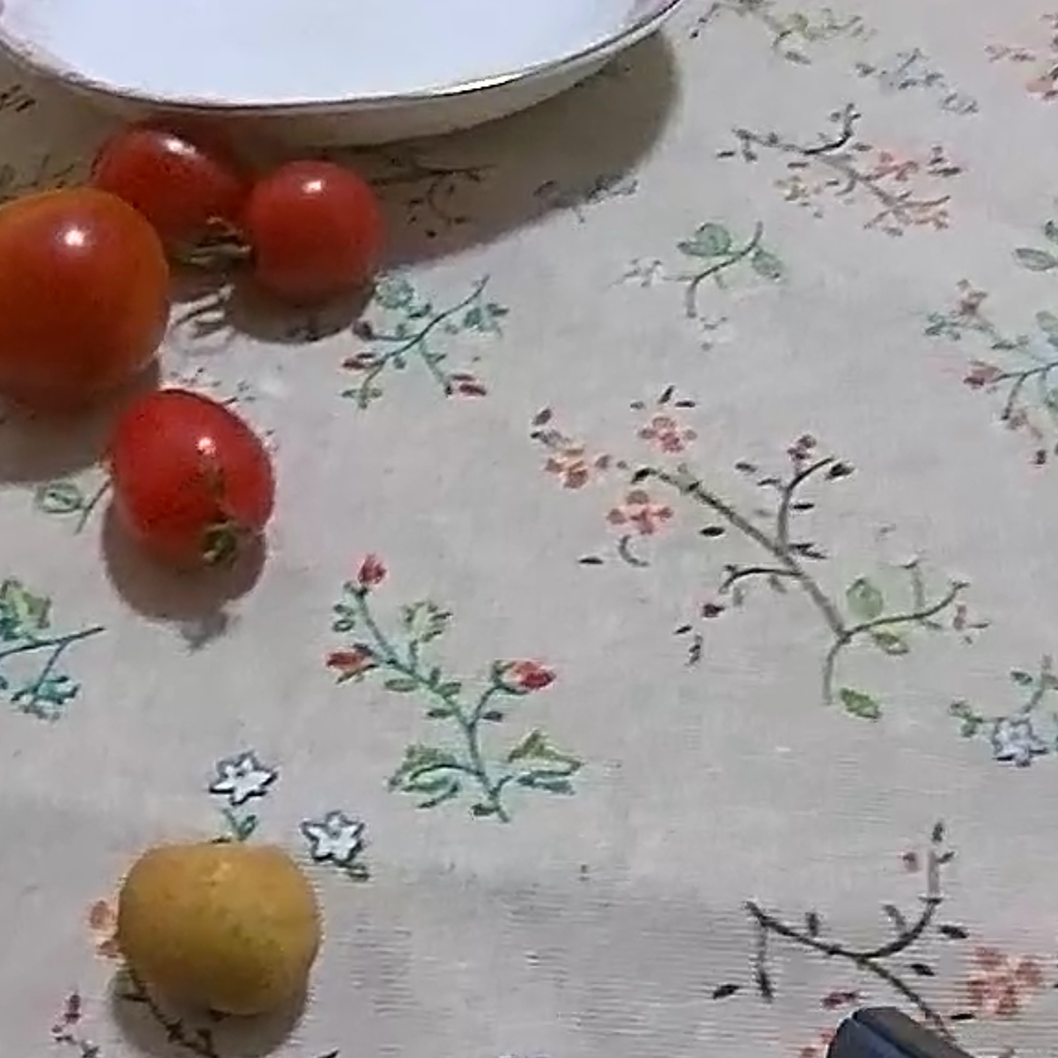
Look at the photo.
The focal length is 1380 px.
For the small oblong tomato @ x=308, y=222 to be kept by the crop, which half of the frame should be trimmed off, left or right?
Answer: right
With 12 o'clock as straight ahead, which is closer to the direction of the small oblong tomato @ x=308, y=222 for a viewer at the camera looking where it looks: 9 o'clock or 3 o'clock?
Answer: 9 o'clock
